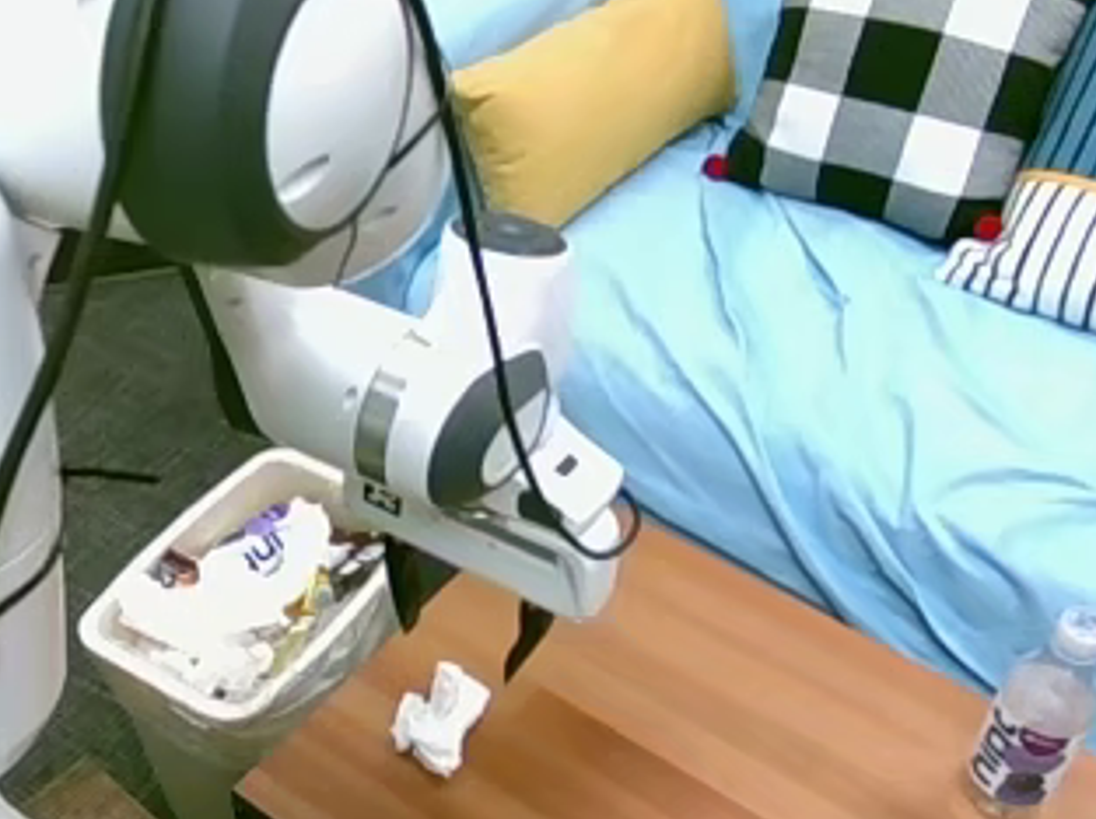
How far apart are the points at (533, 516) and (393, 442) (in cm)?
14.8
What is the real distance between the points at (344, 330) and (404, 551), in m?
0.253
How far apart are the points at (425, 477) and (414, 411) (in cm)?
3.8
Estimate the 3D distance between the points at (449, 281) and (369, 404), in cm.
8.8
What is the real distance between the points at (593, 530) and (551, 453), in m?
0.056
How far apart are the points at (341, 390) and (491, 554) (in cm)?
21.2
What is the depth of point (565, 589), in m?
0.897
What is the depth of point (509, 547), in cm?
90.5
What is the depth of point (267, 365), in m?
0.755
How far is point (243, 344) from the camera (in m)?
0.739
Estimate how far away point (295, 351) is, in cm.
75.6
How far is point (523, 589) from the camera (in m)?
0.919
